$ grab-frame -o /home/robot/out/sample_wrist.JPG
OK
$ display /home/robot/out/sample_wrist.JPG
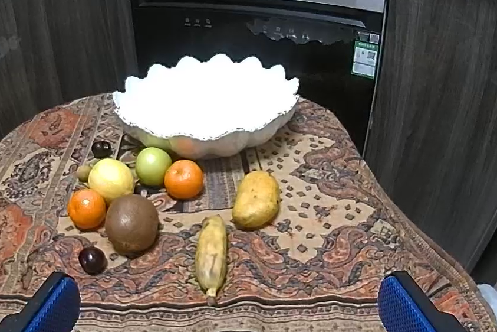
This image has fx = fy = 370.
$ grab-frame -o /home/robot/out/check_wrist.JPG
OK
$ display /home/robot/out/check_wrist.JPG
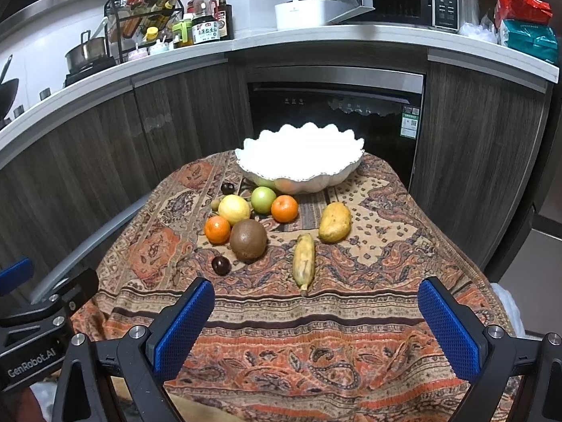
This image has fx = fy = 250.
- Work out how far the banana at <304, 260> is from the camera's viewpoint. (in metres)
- roughly 0.329 metres
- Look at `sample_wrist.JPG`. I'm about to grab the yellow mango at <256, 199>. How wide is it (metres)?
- roughly 0.050 metres
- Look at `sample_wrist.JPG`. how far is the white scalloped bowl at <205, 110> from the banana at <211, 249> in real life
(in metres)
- roughly 0.322 metres
